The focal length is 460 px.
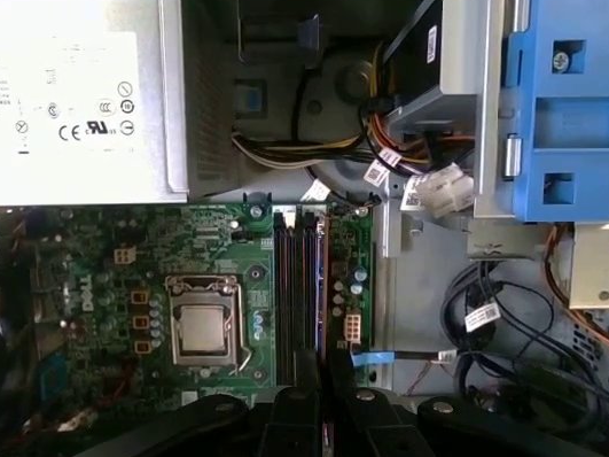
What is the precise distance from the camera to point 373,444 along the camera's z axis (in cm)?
9.0

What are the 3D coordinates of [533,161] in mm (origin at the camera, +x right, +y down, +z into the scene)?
(78, -23, 158)

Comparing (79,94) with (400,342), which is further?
(400,342)

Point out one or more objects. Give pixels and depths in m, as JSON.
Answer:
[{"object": "green board", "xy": [265, 264], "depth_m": 0.317}]

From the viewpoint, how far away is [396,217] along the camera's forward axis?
319 millimetres

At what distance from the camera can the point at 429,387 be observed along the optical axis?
0.345 metres

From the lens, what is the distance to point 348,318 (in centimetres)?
31.3

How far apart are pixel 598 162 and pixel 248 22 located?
13.1 centimetres

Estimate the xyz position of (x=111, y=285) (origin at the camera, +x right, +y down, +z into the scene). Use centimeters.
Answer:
(-13.7, 4.0, 31.6)

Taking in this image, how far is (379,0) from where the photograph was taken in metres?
0.197

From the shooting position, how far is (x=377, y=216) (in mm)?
322

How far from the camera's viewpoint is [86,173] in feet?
0.544

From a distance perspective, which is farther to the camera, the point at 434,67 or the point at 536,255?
the point at 536,255

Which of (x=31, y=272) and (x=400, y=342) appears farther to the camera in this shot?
(x=400, y=342)

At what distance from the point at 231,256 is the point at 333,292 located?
0.075 meters

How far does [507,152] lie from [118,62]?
0.143 metres

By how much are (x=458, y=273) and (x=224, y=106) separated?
0.204 m

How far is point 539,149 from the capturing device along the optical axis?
0.156m
